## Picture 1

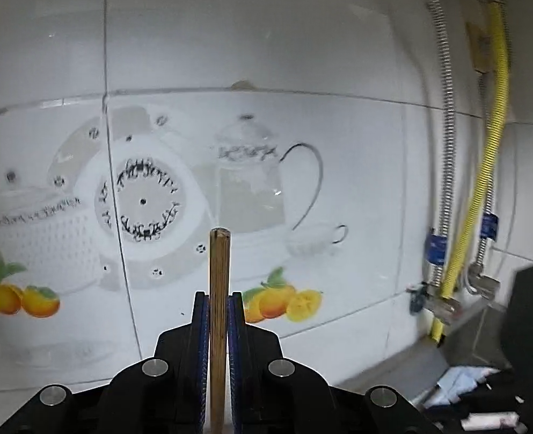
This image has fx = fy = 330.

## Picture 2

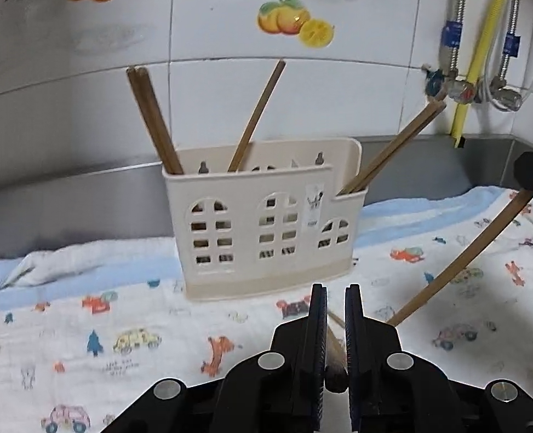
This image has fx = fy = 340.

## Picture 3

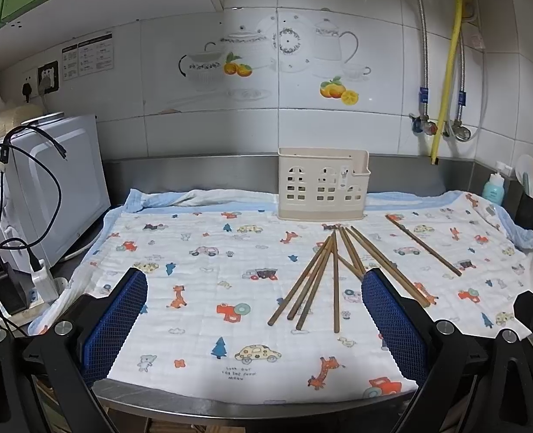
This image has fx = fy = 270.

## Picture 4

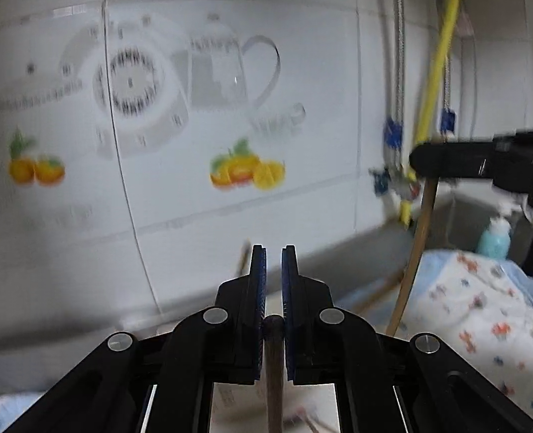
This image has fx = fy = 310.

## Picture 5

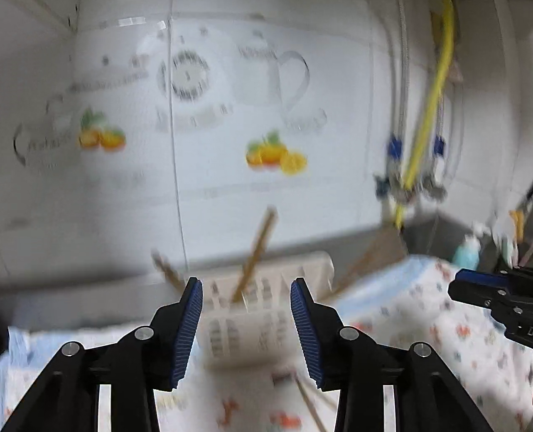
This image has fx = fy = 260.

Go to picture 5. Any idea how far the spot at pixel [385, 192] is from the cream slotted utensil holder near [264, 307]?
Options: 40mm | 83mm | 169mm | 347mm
347mm
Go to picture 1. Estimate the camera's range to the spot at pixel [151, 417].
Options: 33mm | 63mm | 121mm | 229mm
63mm
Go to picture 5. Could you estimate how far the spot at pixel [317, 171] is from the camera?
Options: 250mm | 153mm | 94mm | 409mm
409mm
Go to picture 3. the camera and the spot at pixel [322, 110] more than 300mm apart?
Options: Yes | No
Yes
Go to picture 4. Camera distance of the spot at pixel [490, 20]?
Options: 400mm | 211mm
400mm
